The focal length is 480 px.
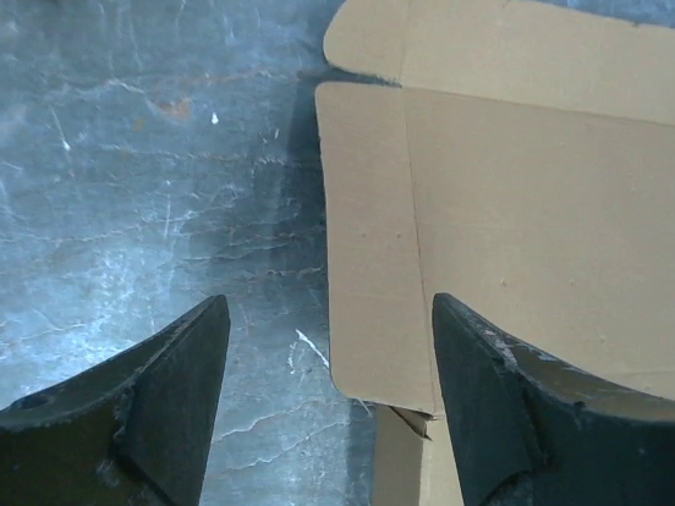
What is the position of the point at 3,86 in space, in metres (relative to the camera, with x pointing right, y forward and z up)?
(-0.158, 0.220, 0.079)

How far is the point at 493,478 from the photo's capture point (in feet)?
0.307

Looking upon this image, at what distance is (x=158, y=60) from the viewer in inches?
9.38

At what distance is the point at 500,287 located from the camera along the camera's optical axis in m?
0.252

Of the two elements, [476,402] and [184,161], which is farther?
[184,161]

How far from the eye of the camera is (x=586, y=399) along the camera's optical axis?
72 mm

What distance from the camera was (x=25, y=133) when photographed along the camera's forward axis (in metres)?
0.223

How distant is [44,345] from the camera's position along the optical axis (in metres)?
0.230

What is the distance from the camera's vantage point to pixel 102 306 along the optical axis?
0.237m

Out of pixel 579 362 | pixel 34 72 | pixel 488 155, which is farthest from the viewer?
pixel 488 155

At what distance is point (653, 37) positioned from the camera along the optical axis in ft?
1.021

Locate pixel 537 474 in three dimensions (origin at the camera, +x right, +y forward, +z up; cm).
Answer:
(3.1, 7.3, -3.4)

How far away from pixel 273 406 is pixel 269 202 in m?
0.112

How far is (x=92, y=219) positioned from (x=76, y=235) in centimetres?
1.1

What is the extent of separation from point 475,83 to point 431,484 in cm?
22.5

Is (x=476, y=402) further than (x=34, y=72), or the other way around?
(x=34, y=72)

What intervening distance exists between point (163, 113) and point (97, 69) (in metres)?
0.037

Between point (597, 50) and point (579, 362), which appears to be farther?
point (597, 50)

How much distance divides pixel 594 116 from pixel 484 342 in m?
0.277

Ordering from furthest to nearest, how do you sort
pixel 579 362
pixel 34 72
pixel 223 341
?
1. pixel 579 362
2. pixel 34 72
3. pixel 223 341

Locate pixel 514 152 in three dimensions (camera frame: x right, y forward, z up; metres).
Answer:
(0.106, 0.285, 0.060)

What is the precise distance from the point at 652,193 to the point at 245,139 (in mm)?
260

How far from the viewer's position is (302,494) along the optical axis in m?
0.271
